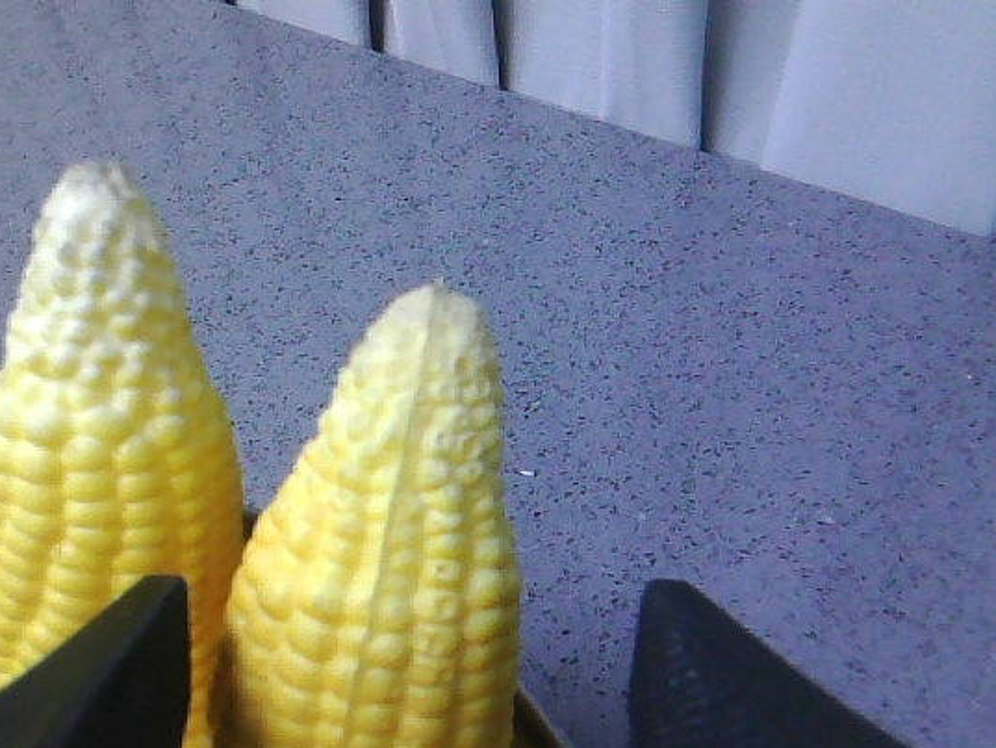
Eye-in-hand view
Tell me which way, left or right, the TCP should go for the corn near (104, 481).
left
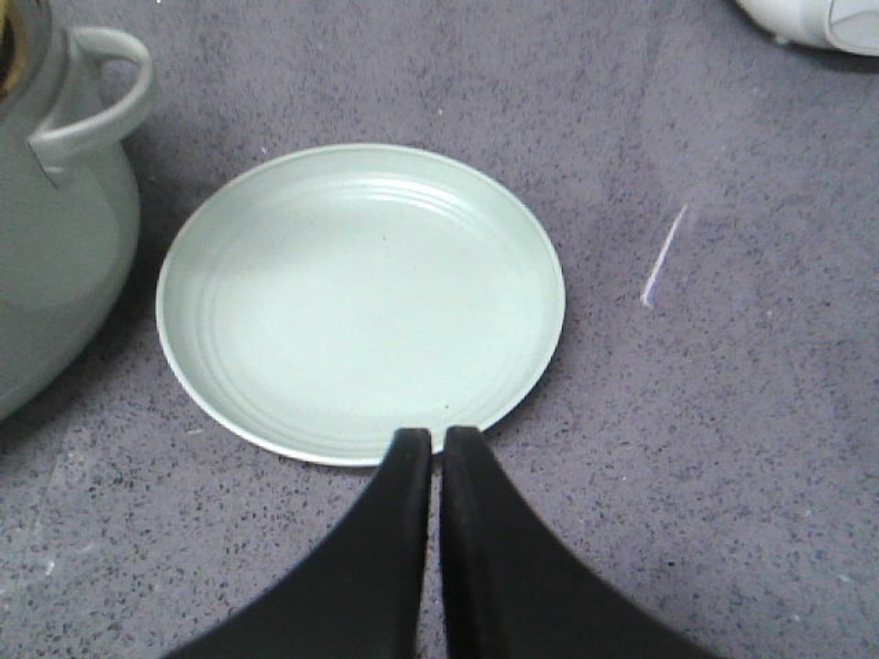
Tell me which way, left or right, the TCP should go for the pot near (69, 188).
left
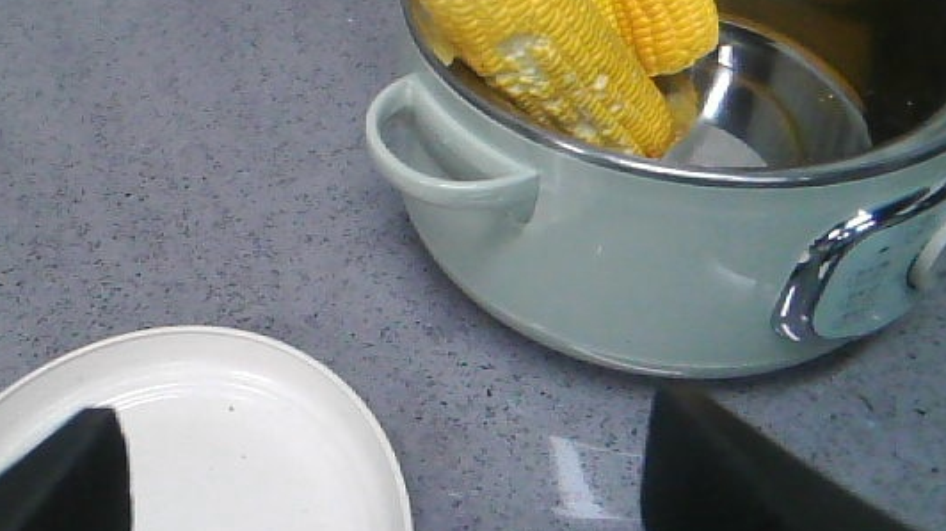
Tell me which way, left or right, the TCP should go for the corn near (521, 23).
right
